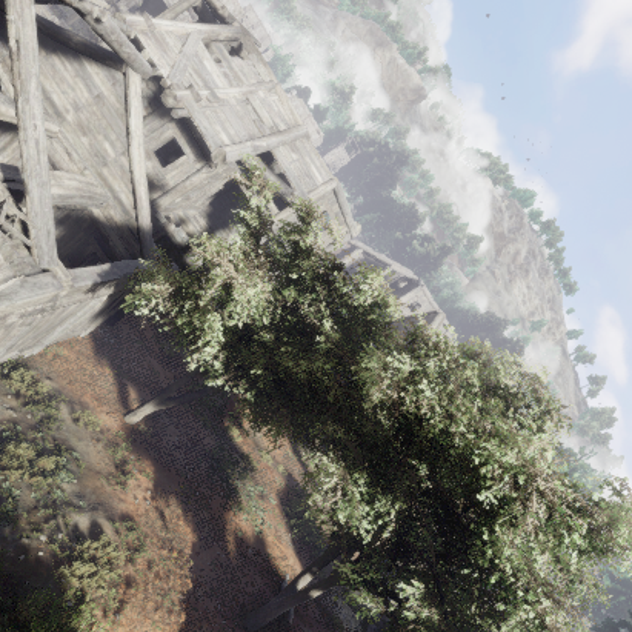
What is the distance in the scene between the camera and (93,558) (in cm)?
882

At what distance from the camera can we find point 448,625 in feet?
27.5

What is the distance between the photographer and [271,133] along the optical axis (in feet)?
63.4

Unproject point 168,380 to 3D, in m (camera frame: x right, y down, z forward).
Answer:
(-5.20, 2.32, 17.20)

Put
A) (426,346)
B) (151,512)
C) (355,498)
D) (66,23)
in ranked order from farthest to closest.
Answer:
(66,23) → (151,512) → (426,346) → (355,498)

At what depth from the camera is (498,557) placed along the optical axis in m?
8.21

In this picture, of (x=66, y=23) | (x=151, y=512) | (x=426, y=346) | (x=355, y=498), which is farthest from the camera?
(x=66, y=23)

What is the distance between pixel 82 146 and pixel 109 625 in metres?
11.5

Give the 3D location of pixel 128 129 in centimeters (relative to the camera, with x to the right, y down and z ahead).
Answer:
(-496, -487, 1327)

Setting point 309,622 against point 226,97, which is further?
point 226,97

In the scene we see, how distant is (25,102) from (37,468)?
22.0ft

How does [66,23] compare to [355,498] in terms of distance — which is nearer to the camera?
[355,498]

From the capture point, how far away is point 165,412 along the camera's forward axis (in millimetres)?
15131

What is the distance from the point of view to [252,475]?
1660cm

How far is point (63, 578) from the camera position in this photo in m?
8.07

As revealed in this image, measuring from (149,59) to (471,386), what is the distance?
561 inches

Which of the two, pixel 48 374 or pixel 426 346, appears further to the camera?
pixel 48 374

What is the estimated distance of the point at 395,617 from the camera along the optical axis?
27.2 feet

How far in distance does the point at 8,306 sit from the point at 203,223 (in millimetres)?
14320

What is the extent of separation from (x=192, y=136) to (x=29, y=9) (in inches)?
326

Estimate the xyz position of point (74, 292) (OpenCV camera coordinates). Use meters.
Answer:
(-4.93, -0.44, 10.07)

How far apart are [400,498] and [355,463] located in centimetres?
109

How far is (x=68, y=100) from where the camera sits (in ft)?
43.6
